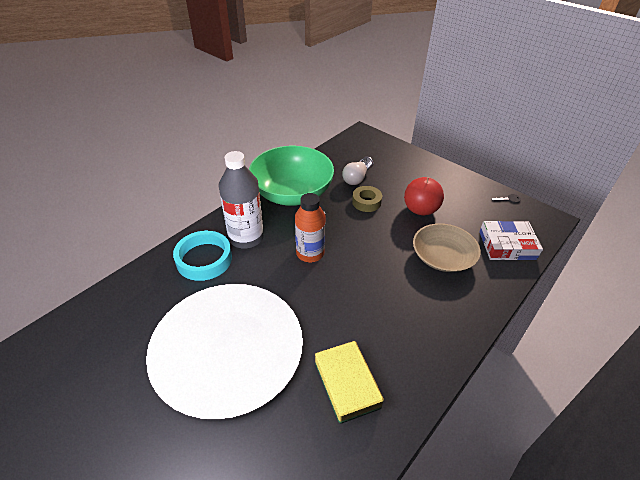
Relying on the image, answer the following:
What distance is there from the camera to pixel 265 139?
8.730 feet

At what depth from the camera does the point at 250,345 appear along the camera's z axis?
642 millimetres

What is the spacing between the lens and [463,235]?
0.79 metres

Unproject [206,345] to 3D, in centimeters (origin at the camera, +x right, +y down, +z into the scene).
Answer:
(-16.4, 15.2, 64.1)

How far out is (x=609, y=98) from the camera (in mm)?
987

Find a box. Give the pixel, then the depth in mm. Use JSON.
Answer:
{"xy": [510, 240], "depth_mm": 768}

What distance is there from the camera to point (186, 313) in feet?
2.20

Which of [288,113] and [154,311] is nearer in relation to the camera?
[154,311]

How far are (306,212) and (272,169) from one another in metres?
0.26

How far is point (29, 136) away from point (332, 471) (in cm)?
289.2

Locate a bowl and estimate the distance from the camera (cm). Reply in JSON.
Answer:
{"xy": [291, 173], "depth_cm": 92.9}

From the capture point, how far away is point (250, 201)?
0.72 metres

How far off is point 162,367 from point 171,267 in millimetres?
196

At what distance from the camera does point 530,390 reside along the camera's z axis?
1.55 meters

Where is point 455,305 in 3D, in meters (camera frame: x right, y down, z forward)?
(0.214, 0.103, 0.702)

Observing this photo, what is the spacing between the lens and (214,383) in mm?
600

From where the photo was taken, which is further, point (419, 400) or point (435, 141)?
point (435, 141)

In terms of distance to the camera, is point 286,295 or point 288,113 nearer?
point 286,295

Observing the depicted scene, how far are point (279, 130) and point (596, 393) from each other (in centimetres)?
223.2
